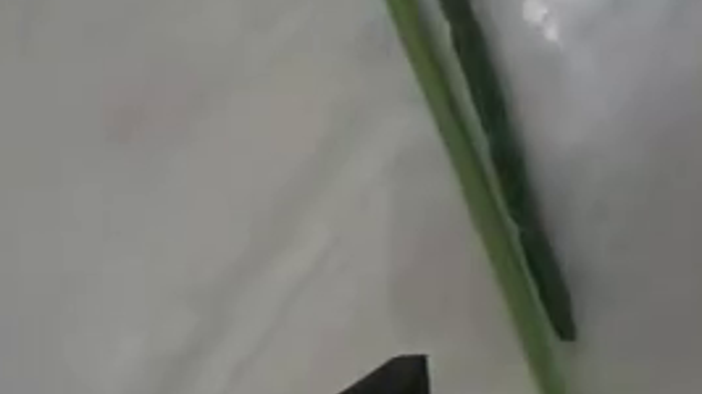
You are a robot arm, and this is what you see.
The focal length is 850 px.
I'd like to know the distance between the green stem at (474, 193) and the point at (532, 59). (in mm) Answer in a sentence. Answer: It's about 24 millimeters.
Find the depth of the green stem at (474, 193). (in mm) Tell me briefly. Answer: Roughly 140 millimeters.
Guess how far the point at (477, 308) is from the lens. (in mm) Tell me briefly. Answer: About 141 millimeters from the camera.
What's the range from the camera to the point at (332, 208), in mm? Tell me briefly. Answer: Roughly 148 millimeters.
How far does the point at (521, 366) lie from the point of view of this shot, in mm? Tell me briefly. Answer: 140 millimeters.
What distance is the point at (627, 72) from the camera at, in mm? Tell me briefly. Answer: Looks like 130 millimeters.
